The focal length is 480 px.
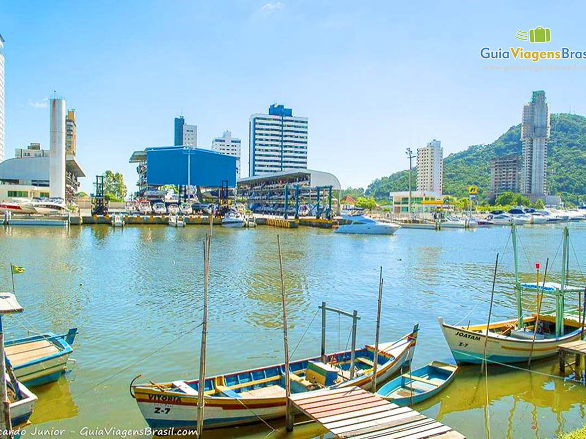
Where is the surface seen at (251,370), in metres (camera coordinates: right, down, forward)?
(-1.09, 3.94, 12.46)

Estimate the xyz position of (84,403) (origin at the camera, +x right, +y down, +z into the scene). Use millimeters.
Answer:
(-5447, 4802, 12544)

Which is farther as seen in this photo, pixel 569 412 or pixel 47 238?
pixel 47 238

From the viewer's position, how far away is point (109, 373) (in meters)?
14.5

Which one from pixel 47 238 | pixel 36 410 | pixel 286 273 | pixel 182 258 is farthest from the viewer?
pixel 47 238

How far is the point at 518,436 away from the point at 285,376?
5853 millimetres

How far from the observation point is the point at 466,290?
29.1 meters

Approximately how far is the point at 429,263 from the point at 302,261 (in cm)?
1128

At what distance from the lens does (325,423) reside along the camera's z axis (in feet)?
30.8

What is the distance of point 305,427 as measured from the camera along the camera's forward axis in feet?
36.8

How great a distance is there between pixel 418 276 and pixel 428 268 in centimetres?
510

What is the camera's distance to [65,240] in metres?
53.1

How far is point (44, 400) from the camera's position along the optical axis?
12.6 m

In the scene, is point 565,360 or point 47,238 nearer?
point 565,360

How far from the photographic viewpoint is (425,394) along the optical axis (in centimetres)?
1264

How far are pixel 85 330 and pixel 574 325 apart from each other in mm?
18511

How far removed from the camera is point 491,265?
40666 mm

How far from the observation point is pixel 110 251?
144 feet

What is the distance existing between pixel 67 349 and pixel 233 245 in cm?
3954

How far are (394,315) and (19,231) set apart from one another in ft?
188

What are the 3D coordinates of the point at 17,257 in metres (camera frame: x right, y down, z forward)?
(-21.60, 2.96, 37.74)

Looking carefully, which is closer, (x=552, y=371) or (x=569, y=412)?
(x=569, y=412)

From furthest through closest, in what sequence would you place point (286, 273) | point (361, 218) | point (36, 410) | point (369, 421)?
point (361, 218)
point (286, 273)
point (36, 410)
point (369, 421)
